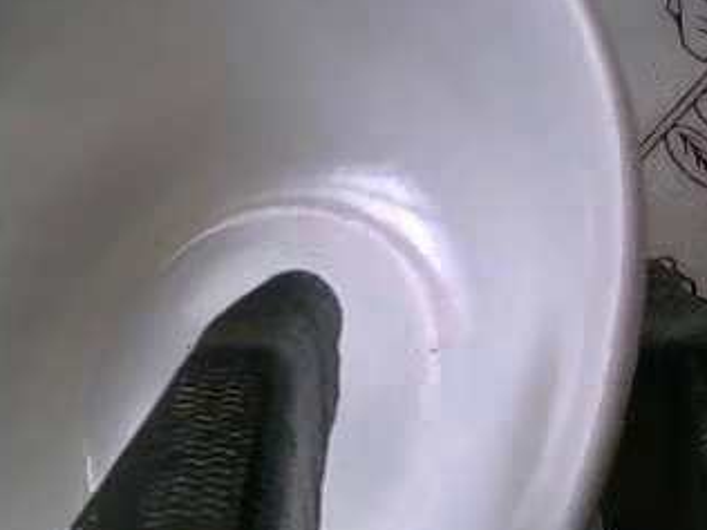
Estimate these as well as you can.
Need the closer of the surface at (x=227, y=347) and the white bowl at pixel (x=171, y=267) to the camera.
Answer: the surface at (x=227, y=347)
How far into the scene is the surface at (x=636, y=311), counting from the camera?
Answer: 70 millimetres
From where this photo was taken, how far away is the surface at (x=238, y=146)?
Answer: 149 millimetres
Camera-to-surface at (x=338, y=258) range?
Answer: 144 millimetres
